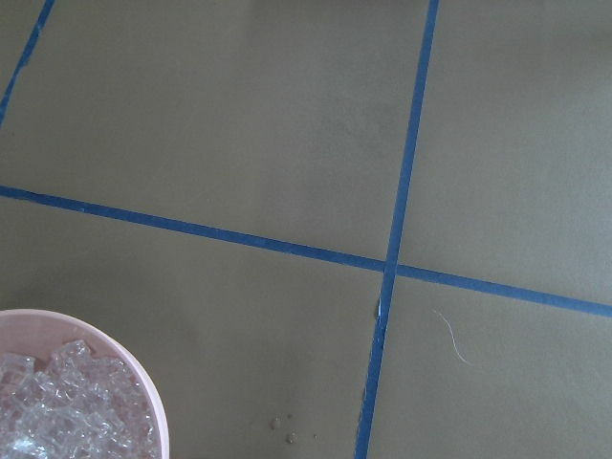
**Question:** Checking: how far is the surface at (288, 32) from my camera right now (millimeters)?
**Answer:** I'd say 461 millimeters.

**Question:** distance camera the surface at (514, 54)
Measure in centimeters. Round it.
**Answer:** The depth is 45 centimeters.

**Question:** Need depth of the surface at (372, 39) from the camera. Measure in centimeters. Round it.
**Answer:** It's 46 centimeters away.

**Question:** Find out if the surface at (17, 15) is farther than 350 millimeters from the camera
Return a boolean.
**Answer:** True

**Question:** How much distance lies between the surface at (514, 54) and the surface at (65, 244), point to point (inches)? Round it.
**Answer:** Close to 19 inches.

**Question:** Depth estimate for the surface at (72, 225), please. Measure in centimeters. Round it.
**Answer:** I'd say 41 centimeters.

